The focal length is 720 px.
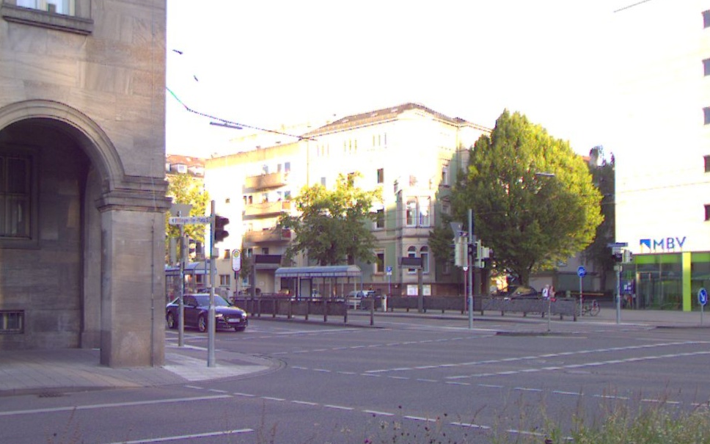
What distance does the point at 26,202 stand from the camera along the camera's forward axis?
16.5 metres

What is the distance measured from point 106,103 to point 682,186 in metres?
51.5

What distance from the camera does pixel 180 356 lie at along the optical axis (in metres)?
15.7

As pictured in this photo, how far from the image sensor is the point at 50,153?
55.1 feet

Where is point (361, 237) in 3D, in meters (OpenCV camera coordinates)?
(0.50, 1.42, 67.78)

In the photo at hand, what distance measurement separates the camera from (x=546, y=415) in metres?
9.31

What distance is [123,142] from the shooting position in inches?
571

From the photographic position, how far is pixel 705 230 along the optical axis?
183ft

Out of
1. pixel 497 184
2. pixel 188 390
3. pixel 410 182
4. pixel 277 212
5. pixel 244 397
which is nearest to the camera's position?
pixel 244 397

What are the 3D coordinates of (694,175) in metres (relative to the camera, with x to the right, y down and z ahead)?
(23.84, -3.02, 56.60)

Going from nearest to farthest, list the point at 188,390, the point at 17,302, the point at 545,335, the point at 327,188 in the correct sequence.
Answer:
1. the point at 188,390
2. the point at 17,302
3. the point at 545,335
4. the point at 327,188

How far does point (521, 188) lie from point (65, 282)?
45.0m

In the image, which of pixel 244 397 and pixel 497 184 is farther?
pixel 497 184

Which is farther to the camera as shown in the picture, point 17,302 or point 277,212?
point 277,212

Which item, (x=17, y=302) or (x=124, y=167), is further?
(x=17, y=302)

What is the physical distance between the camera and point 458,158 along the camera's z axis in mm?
70040

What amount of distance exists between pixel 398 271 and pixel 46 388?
53497 mm

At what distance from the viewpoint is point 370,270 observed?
67.0 meters

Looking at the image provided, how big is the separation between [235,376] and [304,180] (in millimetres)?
59148

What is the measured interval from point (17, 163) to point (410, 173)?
58577mm

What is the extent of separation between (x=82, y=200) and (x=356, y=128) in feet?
173

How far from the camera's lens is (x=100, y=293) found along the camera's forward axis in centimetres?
1436

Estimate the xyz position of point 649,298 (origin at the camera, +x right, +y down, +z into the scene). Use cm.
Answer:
(2115, 547, 5676)
